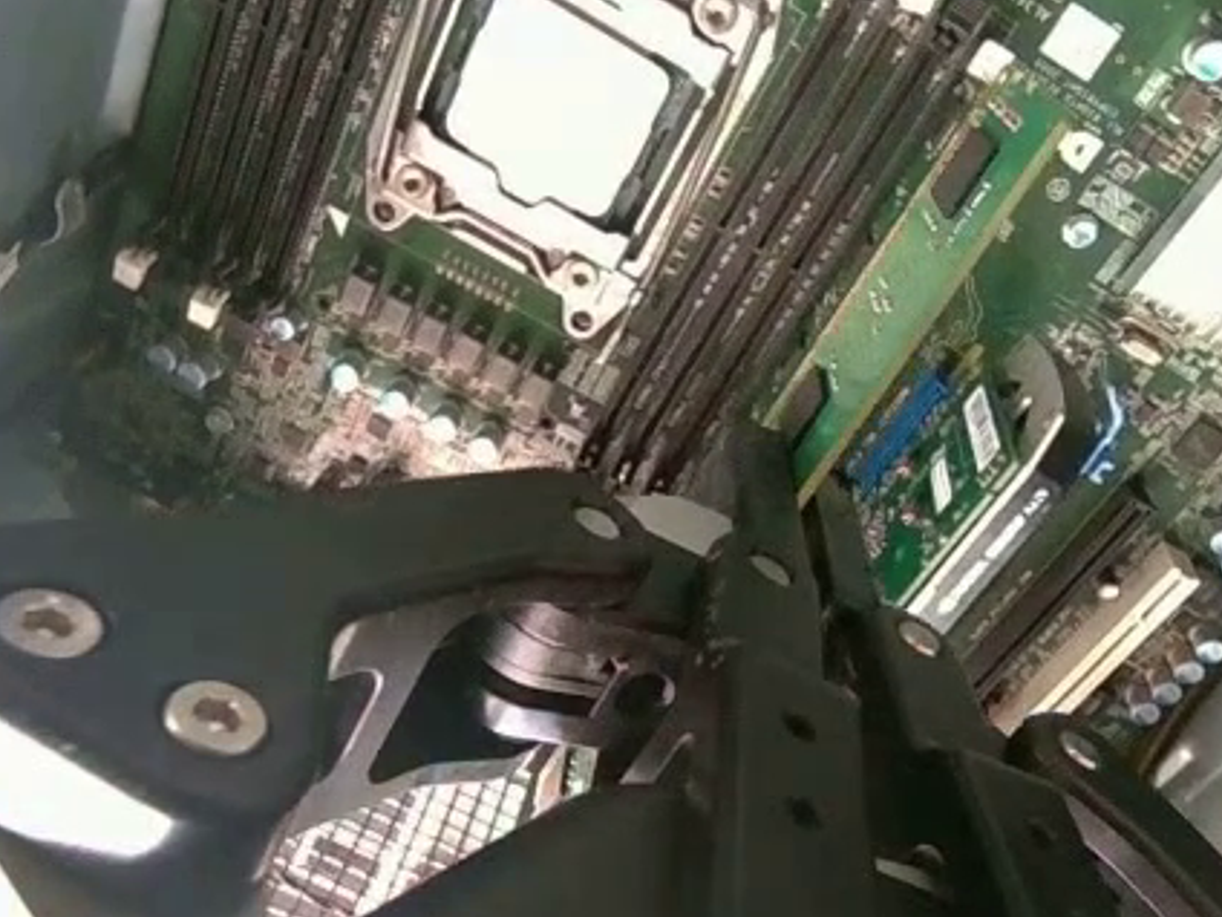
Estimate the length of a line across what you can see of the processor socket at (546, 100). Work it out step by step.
Actual span ≈ 7.8 cm
Endpoints: (396, 51), (719, 157)
Apparent span = √((719 − 396)² + (157 − 51)²) = 340 px
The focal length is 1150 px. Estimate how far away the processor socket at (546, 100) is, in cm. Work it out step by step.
Distance = focal length × actual span ÷ apparent span = 1150 × 7.8 ÷ 340 = 26.4 cm
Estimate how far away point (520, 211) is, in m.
0.276
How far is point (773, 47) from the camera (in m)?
0.255
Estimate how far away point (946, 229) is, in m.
0.160
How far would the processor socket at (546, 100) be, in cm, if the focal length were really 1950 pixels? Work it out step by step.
Distance = focal length × actual span ÷ apparent span = 1950 × 7.8 ÷ 340 = 44.7 cm
